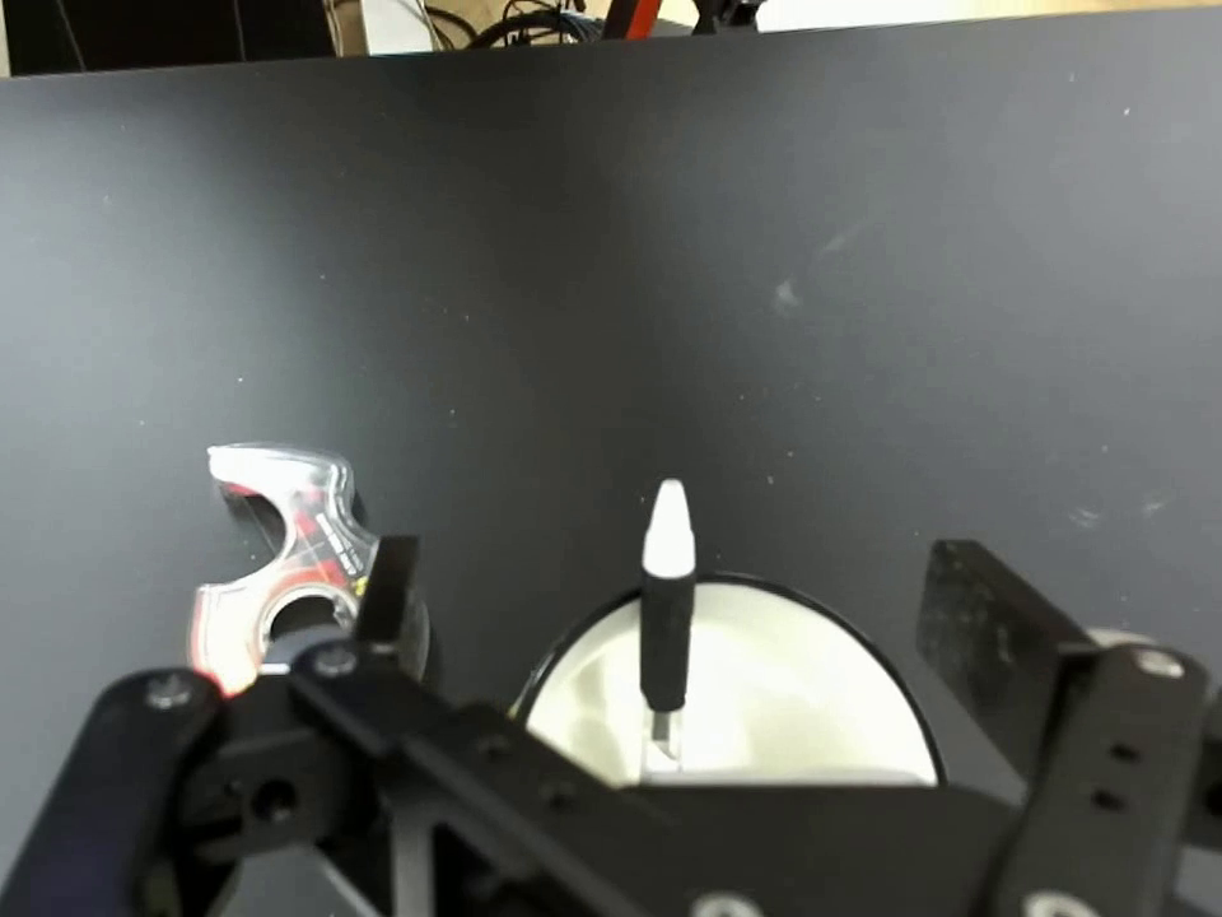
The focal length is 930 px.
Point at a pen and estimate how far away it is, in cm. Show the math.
Pixel: (666, 638)
Opposite edges: (658, 741), (674, 480)
Size in pixels = √((674 - 658)² + (741 - 480)²) = 261 px
Real size ≈ 5.5 cm
Depth = focal length × real size / size in pixels = 930 × 5.5 / 261 = 19.6 cm
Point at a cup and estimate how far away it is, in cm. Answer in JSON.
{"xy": [803, 687], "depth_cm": 20.2}
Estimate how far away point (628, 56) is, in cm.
37.2
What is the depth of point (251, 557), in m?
0.280
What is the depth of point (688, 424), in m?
0.318
